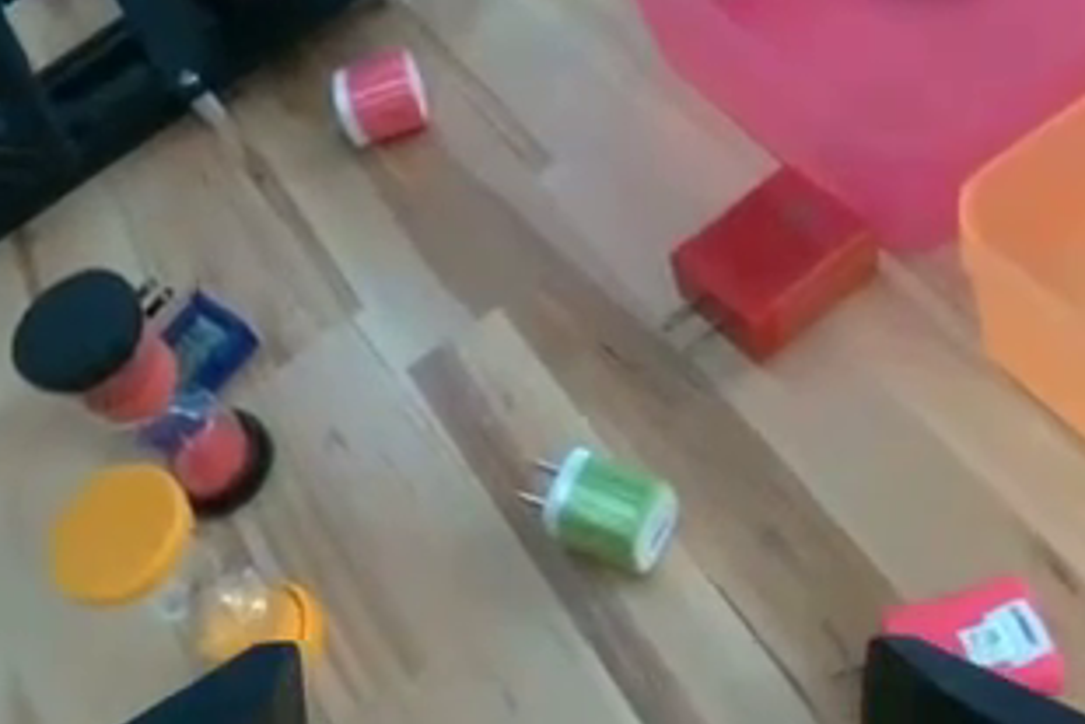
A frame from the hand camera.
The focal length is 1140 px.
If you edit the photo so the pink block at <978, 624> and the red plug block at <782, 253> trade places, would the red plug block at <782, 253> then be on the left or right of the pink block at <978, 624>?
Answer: Right
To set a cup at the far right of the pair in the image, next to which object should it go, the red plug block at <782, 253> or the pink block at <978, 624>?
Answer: The pink block
